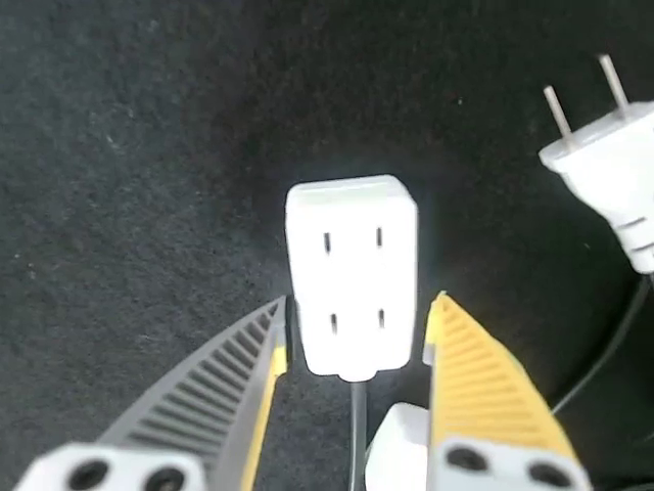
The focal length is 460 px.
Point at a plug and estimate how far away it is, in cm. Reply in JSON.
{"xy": [351, 227], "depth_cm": 10.3}
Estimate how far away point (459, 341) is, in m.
0.104
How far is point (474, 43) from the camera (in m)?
0.106
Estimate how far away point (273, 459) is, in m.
0.162
